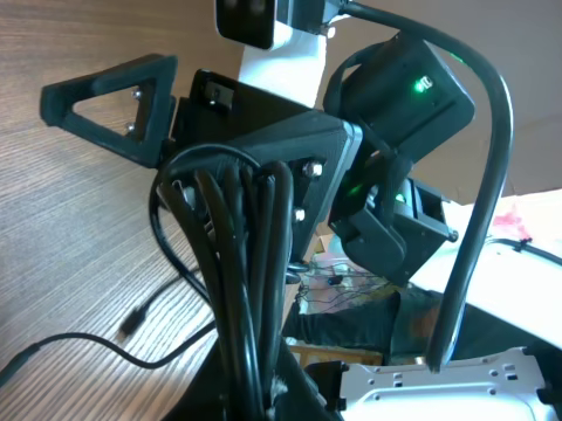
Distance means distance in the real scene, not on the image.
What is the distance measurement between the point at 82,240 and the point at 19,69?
0.166 metres

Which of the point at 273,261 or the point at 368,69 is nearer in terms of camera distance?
the point at 273,261

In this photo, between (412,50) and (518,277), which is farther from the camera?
(518,277)

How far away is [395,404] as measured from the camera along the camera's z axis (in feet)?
1.324

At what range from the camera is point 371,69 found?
0.233 metres

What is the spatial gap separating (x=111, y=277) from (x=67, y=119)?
9.48 inches

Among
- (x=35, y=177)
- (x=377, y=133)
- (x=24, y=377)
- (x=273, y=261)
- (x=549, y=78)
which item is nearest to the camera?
(x=273, y=261)

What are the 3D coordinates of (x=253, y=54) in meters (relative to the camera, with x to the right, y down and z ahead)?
(-0.015, -0.082, 0.198)

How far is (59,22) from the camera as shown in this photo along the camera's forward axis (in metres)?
0.377

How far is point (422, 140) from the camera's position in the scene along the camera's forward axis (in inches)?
9.58

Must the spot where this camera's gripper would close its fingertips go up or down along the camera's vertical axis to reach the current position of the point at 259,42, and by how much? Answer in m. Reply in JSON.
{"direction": "up", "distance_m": 0.116}

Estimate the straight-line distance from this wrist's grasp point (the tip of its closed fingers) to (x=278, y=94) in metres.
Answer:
0.140

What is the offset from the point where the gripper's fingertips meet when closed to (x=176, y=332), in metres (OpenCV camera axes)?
(-0.117, 0.111, 0.347)

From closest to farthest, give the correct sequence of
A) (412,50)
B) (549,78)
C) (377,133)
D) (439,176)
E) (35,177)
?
1. (412,50)
2. (377,133)
3. (35,177)
4. (549,78)
5. (439,176)

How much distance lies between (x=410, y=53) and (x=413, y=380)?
33.7 centimetres

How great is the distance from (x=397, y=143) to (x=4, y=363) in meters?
0.323

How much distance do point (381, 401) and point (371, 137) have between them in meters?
0.305

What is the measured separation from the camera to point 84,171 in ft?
1.213

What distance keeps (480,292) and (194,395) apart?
0.292m

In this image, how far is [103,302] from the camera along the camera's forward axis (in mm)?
358

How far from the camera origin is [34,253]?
30.6 cm

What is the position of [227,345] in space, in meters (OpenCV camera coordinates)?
(-0.011, 0.027, 0.076)

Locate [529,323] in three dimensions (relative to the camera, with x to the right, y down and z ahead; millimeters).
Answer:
(189, 86, 301)

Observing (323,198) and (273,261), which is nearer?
(273,261)

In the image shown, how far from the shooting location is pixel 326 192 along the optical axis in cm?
16.6

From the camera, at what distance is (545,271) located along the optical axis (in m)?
0.284

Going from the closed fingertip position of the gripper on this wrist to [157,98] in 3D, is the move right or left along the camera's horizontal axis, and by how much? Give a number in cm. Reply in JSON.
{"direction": "left", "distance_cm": 6.2}
